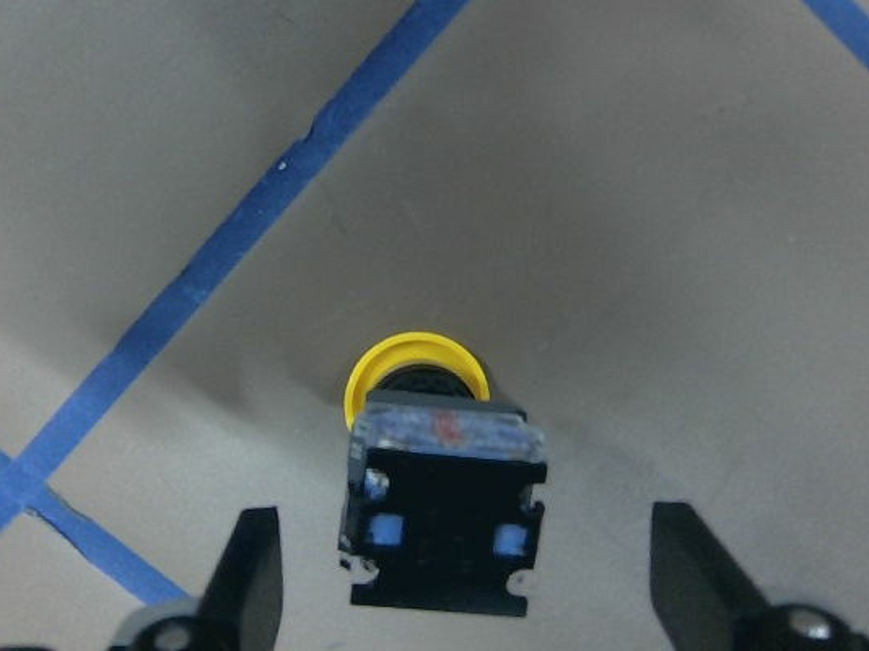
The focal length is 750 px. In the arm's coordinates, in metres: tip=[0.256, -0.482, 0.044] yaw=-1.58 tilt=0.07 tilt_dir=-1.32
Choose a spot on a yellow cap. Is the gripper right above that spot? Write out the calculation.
Yellow cap: pixel (415, 349)
Where the gripper would land: (461, 534)
Offset right in the picture: about -0.006 m
Offset up in the picture: about 0.031 m
Picture right, in the arm's axes = (cos(yaw), sin(yaw)) = (cos(-1.58), sin(-1.58)) = (-0.009, -1.000)
Picture up, in the arm's axes = (-sin(yaw), cos(yaw)) = (1.000, -0.009)
Move = offset right * picture right + offset up * picture up = -0.006 * (-0.009, -1.000) + 0.031 * (1.000, -0.009) = (0.031, 0.006) m
New position = tip + move = (0.256, -0.482) + (0.031, 0.006) = (0.287, -0.476) m
Distance to move = sqrt(0.031^2 + 0.006^2) = 0.032 m
Lined up (within 0.02 m)? 0.032 >= 0.02, so no
